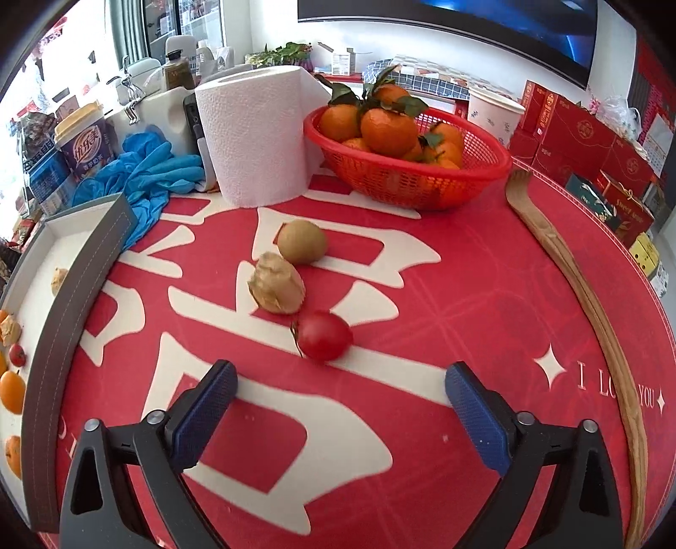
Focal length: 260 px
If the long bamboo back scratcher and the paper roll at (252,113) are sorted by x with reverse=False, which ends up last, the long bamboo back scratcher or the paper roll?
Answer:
The long bamboo back scratcher.
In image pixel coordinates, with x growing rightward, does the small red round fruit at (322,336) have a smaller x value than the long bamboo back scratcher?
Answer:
Yes.
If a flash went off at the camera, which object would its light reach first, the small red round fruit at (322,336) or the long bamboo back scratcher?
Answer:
The small red round fruit.
